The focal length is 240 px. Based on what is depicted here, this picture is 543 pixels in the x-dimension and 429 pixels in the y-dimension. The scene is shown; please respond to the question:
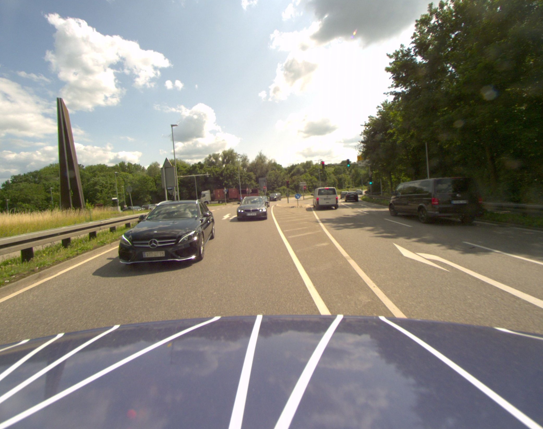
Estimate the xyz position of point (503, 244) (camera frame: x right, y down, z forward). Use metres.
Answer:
(6.58, 0.82, 7.22)

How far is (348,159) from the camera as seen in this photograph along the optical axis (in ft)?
116

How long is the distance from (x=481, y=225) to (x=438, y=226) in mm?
1552

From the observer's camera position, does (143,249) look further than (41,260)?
No

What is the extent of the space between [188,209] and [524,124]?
14052 millimetres

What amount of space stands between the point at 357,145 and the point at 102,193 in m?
81.1

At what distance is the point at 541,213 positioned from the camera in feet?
30.2

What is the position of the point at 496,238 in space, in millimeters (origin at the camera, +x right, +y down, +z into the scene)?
(7122, 719, 8033)

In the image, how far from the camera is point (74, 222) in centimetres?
1620

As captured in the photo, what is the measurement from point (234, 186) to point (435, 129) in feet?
204

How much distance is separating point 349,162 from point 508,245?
2986 cm

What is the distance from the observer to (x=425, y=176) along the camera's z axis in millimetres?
24941

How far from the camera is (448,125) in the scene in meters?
13.3

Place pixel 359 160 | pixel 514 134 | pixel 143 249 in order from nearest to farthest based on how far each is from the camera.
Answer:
pixel 143 249, pixel 514 134, pixel 359 160

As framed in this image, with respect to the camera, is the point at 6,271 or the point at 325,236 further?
the point at 325,236

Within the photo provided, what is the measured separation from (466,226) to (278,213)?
12.2 meters

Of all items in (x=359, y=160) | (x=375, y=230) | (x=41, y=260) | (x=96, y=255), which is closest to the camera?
(x=41, y=260)

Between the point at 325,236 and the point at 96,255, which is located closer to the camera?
the point at 96,255

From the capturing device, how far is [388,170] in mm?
35714

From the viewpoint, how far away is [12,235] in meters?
11.5

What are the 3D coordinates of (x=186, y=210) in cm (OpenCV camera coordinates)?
(-251, -12, 689)

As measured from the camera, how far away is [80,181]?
975 inches

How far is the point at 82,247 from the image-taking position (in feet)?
23.4
